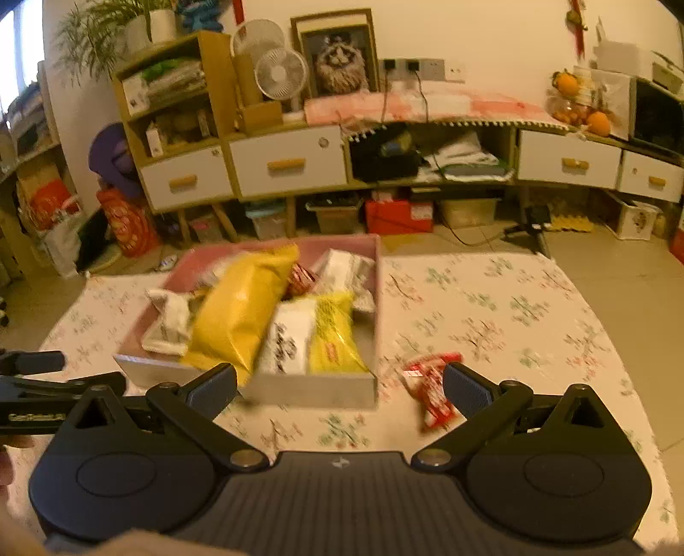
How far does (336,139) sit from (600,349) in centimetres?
87.1

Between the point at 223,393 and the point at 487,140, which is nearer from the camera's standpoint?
the point at 223,393

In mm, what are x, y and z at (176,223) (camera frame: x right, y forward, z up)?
(-650, 1141, 268)

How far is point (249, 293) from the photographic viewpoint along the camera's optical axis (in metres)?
0.227

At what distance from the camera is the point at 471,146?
0.902 meters

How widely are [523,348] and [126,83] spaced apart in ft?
4.354

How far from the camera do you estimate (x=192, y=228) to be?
1.190 meters

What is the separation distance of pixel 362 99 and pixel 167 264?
36.70 inches

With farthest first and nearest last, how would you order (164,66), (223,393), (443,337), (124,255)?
(124,255) → (164,66) → (443,337) → (223,393)

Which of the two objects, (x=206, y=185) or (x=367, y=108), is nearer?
(x=367, y=108)

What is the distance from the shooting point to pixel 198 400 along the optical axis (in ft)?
0.300

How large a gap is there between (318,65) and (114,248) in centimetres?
131.1

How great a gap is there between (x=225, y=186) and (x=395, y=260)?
0.826 metres

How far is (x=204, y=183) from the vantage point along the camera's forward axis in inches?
39.34

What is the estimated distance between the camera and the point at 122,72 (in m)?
0.724

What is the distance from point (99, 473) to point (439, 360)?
0.776 ft

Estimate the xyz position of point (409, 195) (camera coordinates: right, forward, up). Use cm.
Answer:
(23.1, 100.2, 31.4)

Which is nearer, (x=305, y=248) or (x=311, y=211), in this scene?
(x=305, y=248)

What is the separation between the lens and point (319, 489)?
0.048 meters

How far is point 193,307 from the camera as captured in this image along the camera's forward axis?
300 millimetres

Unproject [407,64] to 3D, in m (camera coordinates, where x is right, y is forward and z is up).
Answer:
(0.247, 0.918, 0.817)

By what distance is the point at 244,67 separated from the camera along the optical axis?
838 mm

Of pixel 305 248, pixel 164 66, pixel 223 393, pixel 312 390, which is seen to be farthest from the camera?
pixel 164 66
